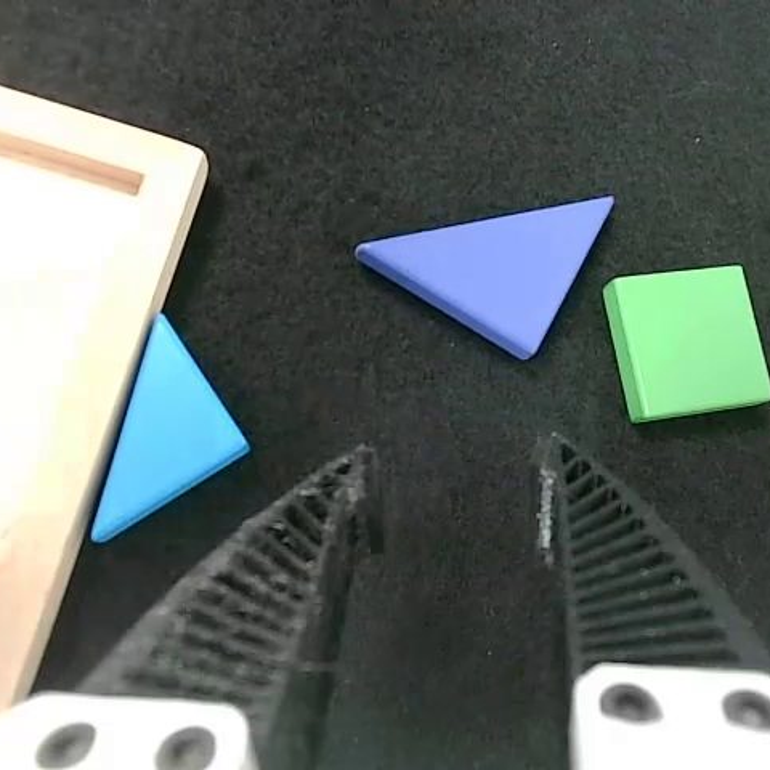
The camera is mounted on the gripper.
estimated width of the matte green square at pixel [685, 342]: 3.6 cm
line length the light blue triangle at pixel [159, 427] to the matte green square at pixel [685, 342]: 12.1 cm
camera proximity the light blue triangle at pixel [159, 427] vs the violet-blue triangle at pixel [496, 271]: the light blue triangle
